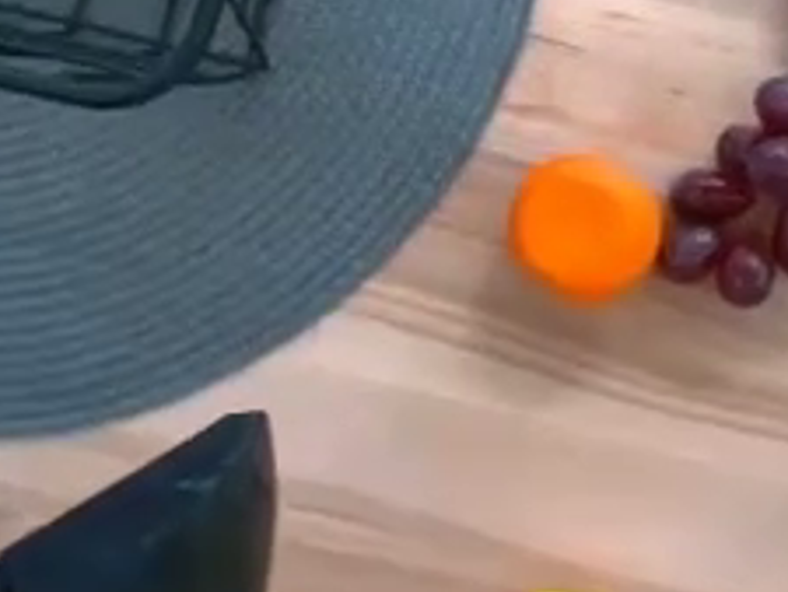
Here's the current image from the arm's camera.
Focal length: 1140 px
Set the gripper width for the small orange fruit @ <583, 229>: how wide is it? Answer in a sentence. A gripper closing on the small orange fruit @ <583, 229> needs an opening of about 1.7 inches.
what depth is the small orange fruit @ <583, 229> at
Answer in a sentence. Relative to the camera, the small orange fruit @ <583, 229> sits at a depth of 12.7 inches.
